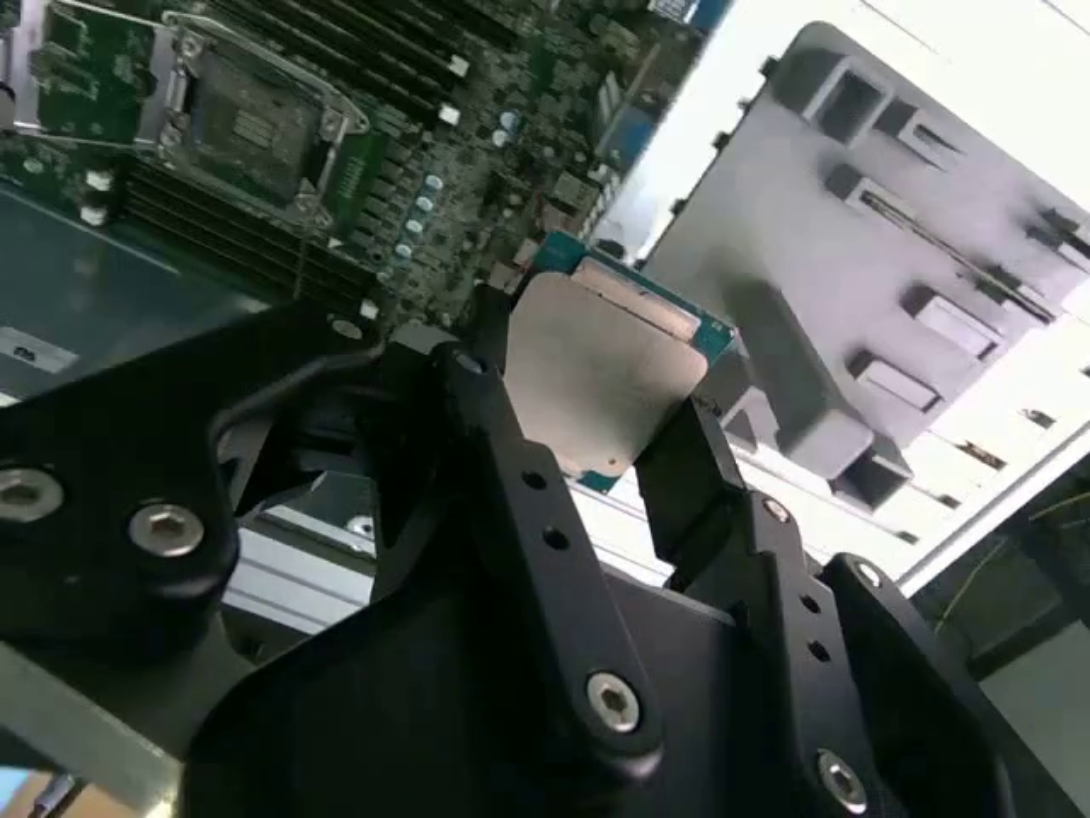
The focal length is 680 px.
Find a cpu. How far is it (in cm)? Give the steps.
Position in the image: (605, 367)
Opposite edges: (509, 320), (670, 413)
Span in the image = sqrt((670 - 509)^2 + (413 - 320)^2) = 186 px
Real span ≈ 4.2 cm
Distance from the camera = focal length * real span / span in the image = 680 * 4.2 / 186 = 15.4 cm
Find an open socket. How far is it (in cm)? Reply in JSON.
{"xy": [256, 120], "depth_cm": 33.5}
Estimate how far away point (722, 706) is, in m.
0.08
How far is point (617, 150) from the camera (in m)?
0.23
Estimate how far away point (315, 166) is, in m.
0.35
